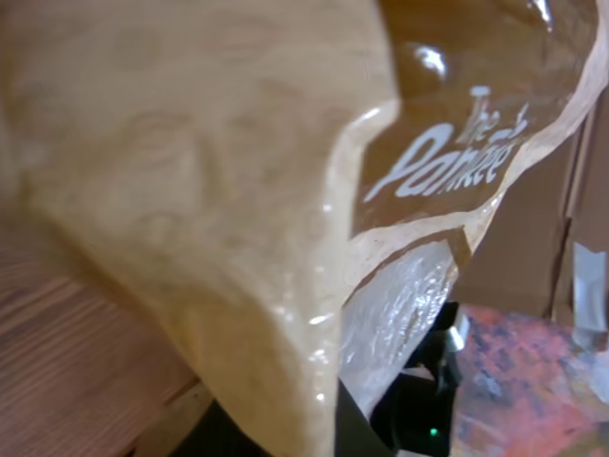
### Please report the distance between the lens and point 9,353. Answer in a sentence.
Point 9,353 sits 278 mm from the camera.

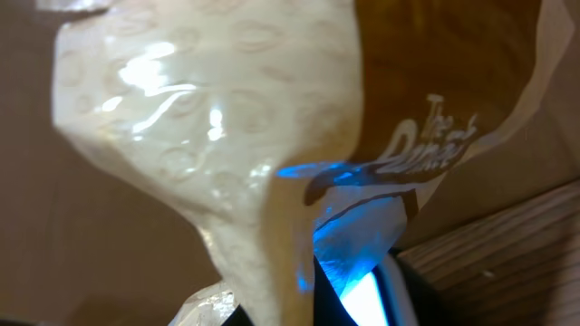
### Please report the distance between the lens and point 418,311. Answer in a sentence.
Point 418,311 sits 148 mm from the camera.

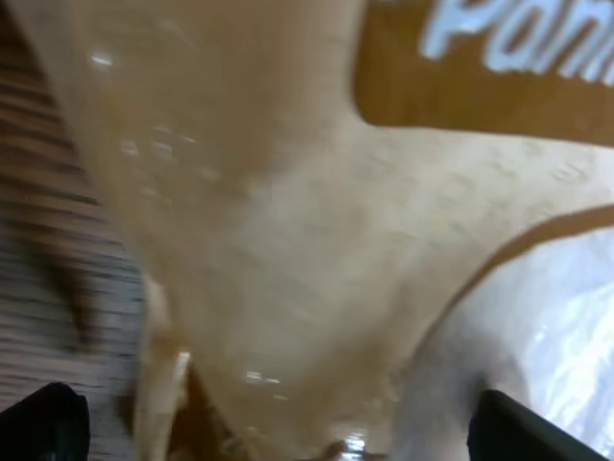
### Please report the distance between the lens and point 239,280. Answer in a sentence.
Point 239,280 sits 88 mm from the camera.

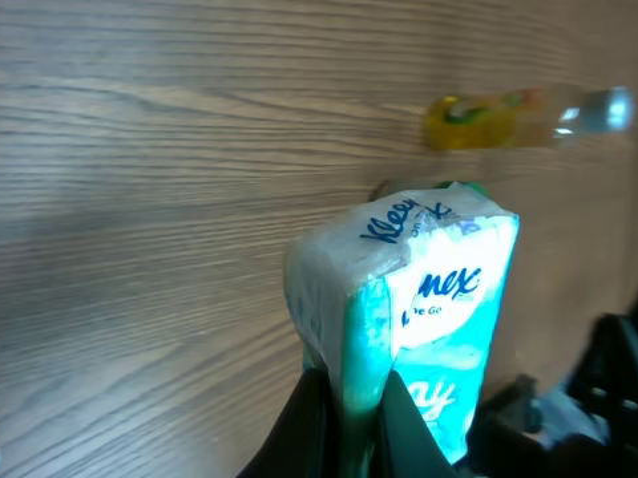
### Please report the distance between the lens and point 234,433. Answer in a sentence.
Point 234,433 sits 327 mm from the camera.

